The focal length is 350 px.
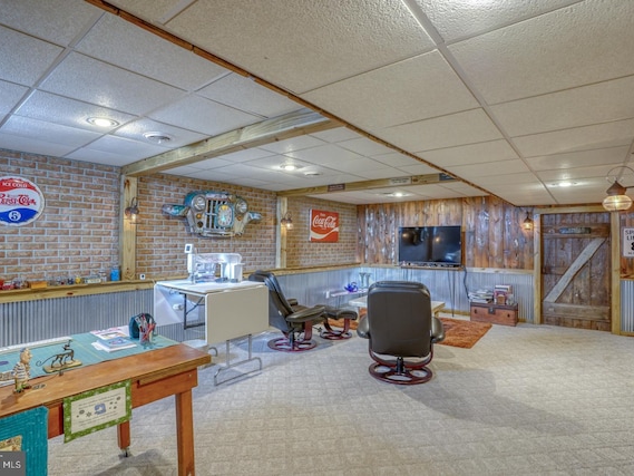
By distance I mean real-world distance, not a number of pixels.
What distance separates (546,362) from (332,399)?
2.80 metres

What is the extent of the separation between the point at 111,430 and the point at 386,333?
243cm

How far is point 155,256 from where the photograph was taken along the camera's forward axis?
4.52 m

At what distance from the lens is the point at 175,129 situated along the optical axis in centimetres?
280

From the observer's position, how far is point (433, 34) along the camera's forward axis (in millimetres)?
1238

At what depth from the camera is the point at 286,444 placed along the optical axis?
2427 millimetres

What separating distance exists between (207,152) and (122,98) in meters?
0.96

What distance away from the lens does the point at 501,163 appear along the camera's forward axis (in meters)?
3.21

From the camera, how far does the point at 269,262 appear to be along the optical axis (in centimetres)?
616

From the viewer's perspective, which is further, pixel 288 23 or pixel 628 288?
pixel 628 288

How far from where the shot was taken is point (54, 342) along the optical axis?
2117 millimetres

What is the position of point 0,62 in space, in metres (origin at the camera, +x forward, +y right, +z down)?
(1.71, -1.61, -0.89)

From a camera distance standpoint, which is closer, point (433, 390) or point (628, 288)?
point (433, 390)

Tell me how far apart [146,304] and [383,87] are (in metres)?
3.88

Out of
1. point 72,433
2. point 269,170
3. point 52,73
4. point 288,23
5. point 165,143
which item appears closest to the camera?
point 288,23

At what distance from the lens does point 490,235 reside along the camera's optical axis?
6773 millimetres

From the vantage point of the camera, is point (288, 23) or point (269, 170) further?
point (269, 170)

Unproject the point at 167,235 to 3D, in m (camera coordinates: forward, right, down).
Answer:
(4.68, -2.05, -0.03)

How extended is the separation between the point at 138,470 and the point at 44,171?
3.17 meters

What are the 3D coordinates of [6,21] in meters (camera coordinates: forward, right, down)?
(1.40, -1.29, -0.90)

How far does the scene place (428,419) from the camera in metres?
2.81

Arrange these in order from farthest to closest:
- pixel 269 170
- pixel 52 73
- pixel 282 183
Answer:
pixel 282 183 → pixel 269 170 → pixel 52 73

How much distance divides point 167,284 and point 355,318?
8.24 ft
